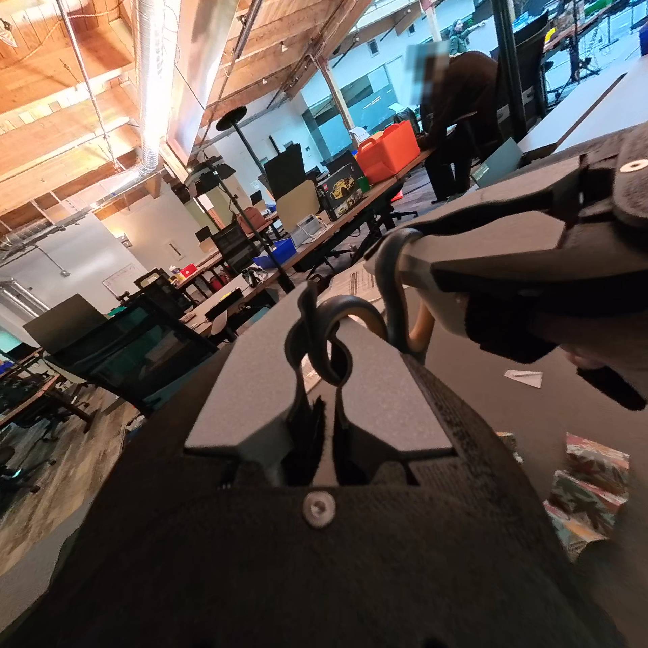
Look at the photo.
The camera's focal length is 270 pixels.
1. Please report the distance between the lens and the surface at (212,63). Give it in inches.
128.1 inches
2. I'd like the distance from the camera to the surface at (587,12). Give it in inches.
136.3 inches
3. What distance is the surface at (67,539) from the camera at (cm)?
42.4 centimetres
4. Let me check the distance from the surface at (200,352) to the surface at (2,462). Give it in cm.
331.1 centimetres
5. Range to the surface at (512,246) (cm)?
9.2 centimetres
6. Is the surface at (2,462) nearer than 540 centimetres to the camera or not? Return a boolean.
true
